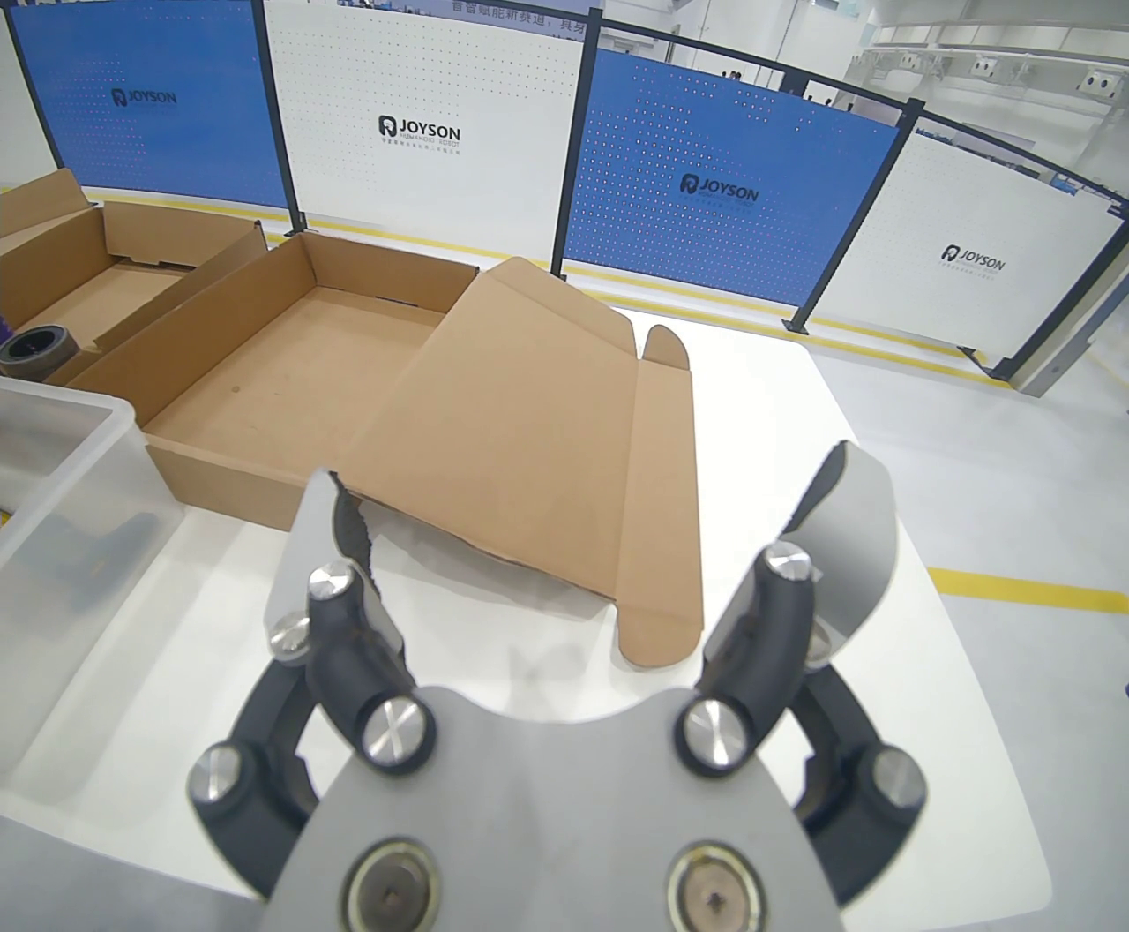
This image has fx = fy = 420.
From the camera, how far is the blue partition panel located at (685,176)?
around 200.6 centimetres

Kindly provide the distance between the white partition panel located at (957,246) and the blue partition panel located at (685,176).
around 145.8 centimetres

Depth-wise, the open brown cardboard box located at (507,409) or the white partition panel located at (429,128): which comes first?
the open brown cardboard box

